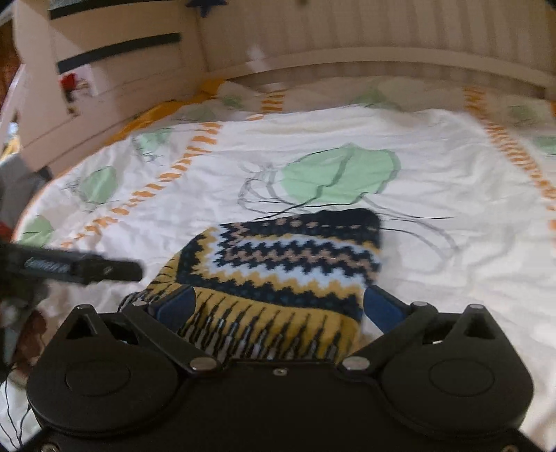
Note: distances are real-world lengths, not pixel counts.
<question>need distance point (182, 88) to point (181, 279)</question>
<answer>It's about 51.2 inches.</answer>
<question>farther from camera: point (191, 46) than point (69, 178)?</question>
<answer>yes</answer>
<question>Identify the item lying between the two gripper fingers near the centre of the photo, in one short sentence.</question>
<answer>It is a crumpled piece of striped, zigzag-patterned fabric that looks like a knitted garment.</answer>
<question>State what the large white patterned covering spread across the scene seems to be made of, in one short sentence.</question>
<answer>It seems to be made of woven cloth, such as cotton.</answer>
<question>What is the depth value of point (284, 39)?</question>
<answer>40.4 inches.</answer>
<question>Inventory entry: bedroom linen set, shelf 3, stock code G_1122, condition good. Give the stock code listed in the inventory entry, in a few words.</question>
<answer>G_1122</answer>
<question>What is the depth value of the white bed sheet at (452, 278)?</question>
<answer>Its depth is about 8.5 inches.</answer>
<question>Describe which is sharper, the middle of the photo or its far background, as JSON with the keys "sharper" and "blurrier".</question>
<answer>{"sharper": "middle", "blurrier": "far background"}</answer>
